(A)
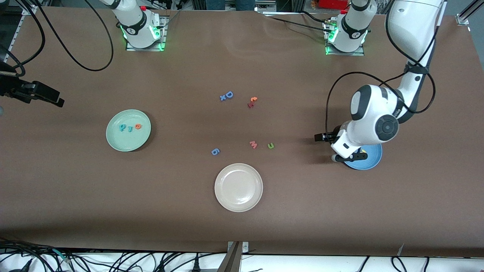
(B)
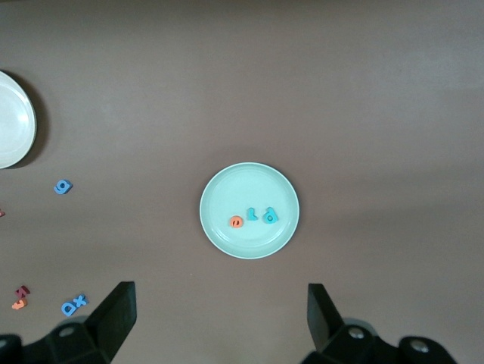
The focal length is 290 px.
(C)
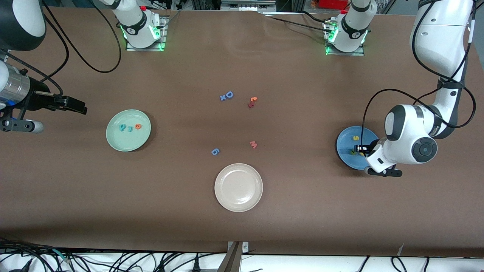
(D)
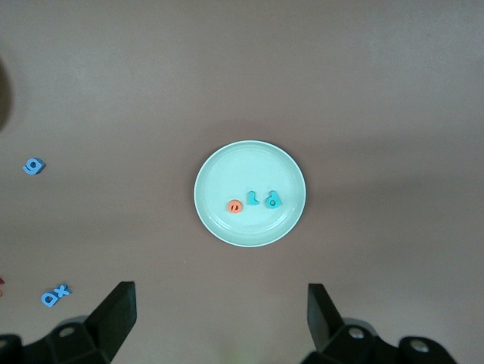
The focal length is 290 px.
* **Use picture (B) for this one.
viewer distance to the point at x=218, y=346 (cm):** 67.0
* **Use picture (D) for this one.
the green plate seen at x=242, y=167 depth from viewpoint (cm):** 52.7
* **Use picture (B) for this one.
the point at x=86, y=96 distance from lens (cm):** 58.3
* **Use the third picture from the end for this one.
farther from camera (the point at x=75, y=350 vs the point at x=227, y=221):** point at x=227, y=221
